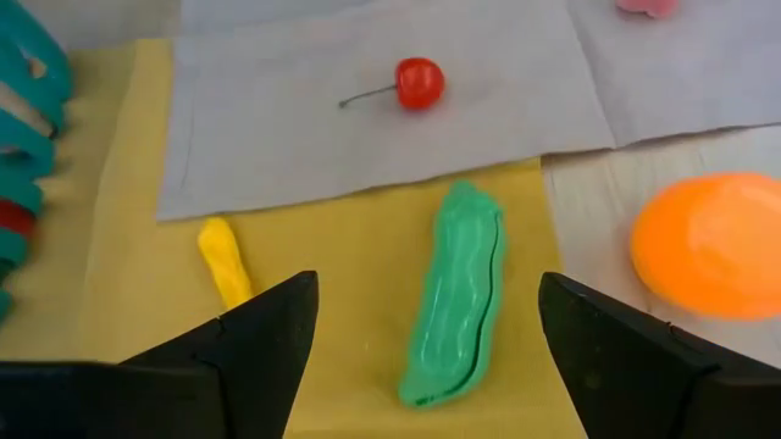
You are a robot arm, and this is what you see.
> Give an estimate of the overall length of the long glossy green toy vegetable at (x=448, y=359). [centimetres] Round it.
8 centimetres
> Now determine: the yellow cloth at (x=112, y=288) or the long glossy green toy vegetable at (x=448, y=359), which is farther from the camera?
the yellow cloth
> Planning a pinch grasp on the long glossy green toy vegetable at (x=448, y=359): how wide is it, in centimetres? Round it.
3 centimetres
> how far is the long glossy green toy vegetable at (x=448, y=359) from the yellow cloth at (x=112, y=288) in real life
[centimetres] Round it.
16 centimetres
